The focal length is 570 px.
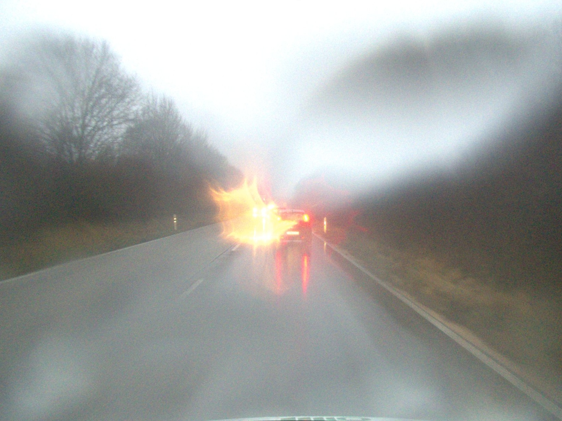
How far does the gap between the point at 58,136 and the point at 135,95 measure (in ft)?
26.4

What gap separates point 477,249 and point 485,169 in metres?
3.06

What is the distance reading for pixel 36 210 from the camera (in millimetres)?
23047

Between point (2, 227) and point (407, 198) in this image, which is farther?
point (407, 198)

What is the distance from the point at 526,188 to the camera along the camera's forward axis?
17.4m

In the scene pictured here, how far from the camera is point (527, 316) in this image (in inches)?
315

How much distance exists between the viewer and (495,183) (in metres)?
19.3

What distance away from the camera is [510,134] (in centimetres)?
2139

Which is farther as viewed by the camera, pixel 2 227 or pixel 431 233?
pixel 431 233

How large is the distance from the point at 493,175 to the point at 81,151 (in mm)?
19810

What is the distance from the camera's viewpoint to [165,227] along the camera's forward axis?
42883 millimetres

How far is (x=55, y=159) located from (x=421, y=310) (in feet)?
68.2

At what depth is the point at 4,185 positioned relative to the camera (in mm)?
20307

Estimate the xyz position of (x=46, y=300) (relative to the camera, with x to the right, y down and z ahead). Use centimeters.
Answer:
(-384, 141, 942)

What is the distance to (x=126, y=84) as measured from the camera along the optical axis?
33.6 metres

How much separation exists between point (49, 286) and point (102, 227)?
63.9ft

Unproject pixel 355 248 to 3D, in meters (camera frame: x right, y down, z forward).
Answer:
(2.70, 1.34, 20.55)

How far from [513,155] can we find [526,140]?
0.58 metres

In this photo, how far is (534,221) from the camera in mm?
14342

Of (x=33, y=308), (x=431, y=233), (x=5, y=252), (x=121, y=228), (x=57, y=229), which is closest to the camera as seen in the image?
(x=33, y=308)

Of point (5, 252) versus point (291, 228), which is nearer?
point (5, 252)

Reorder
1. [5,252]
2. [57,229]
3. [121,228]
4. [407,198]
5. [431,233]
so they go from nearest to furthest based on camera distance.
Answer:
1. [5,252]
2. [57,229]
3. [431,233]
4. [407,198]
5. [121,228]

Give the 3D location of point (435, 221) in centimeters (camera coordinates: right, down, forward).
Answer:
(751, 52, 2735)
